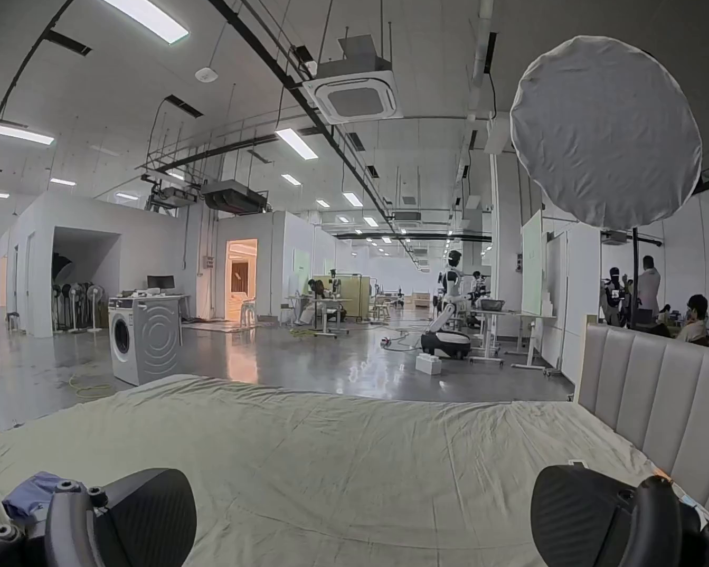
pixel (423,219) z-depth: 845.8 centimetres
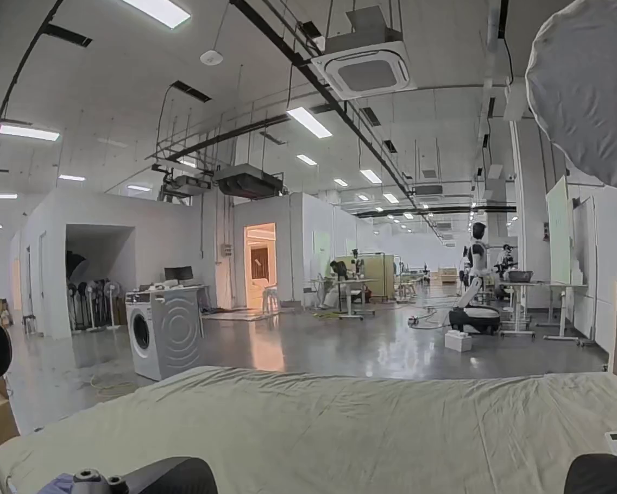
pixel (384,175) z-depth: 841.4 centimetres
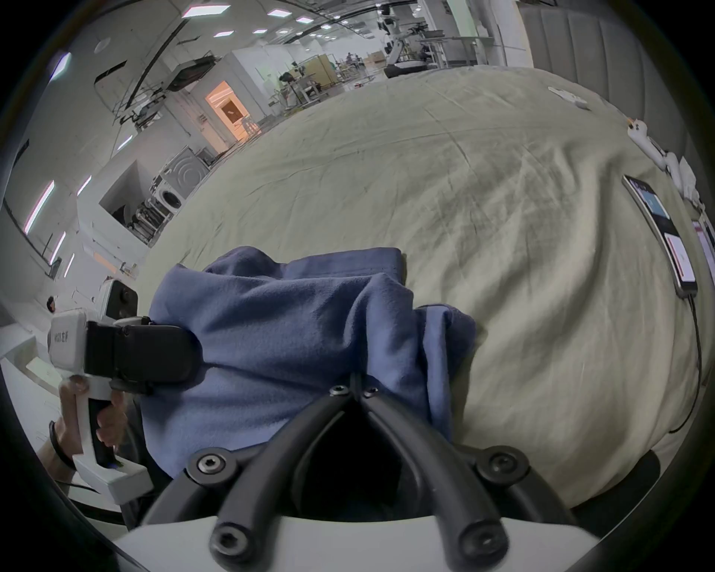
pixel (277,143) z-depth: 47.8 centimetres
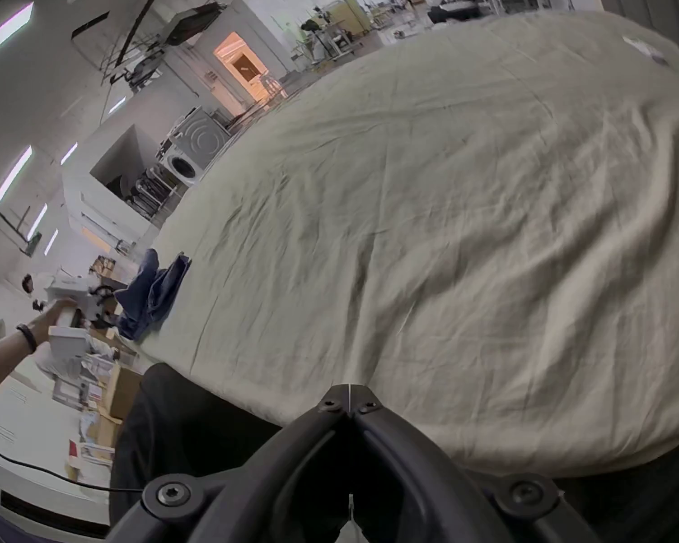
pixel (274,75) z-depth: 569.8 centimetres
